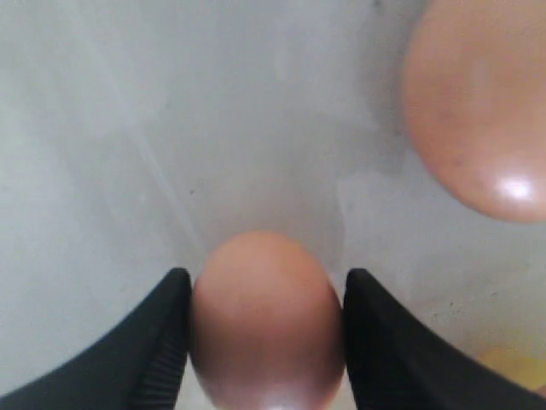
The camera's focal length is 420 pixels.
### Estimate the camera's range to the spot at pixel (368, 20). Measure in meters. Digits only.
0.110

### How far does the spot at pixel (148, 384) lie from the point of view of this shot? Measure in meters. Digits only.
0.080

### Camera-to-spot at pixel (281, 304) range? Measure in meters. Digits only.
0.102

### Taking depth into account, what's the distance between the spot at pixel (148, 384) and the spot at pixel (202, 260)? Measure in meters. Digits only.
0.057

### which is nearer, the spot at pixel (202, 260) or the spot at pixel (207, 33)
spot at pixel (207, 33)

